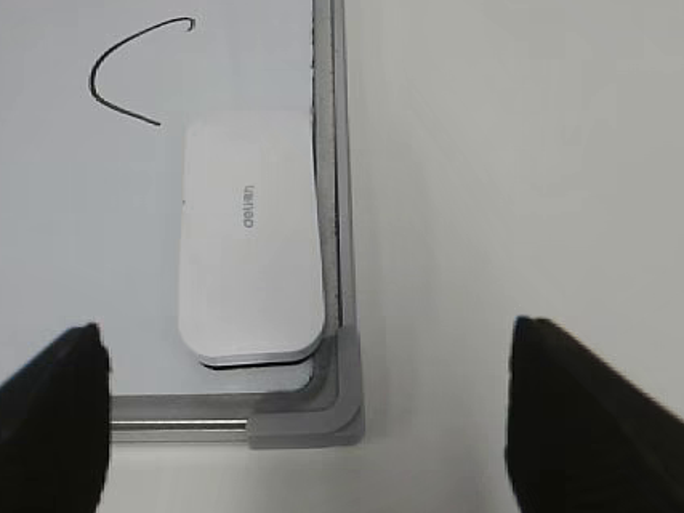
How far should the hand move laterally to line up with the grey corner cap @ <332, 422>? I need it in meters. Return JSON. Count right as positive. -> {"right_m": 0.013}
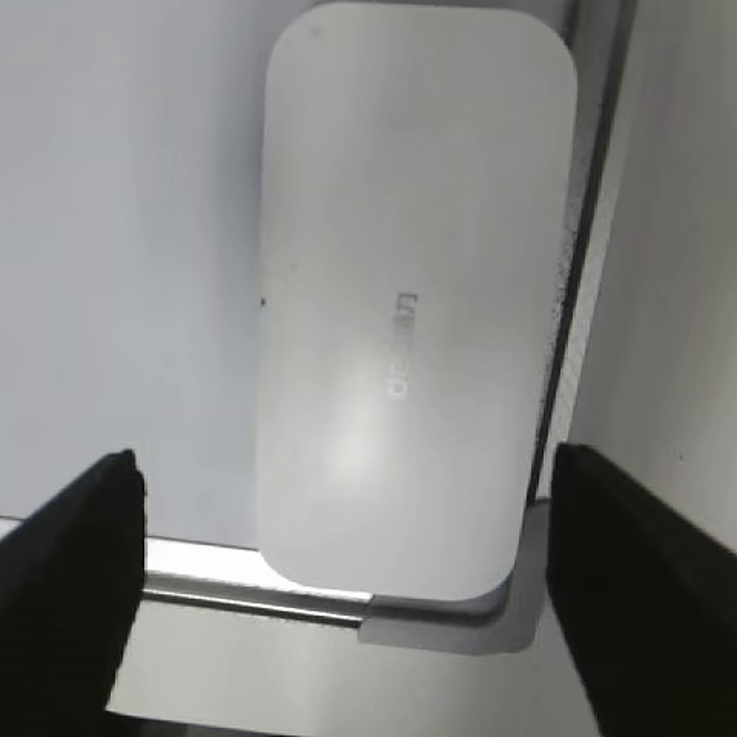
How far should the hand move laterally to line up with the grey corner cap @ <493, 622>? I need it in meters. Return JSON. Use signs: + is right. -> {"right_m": 0.041}
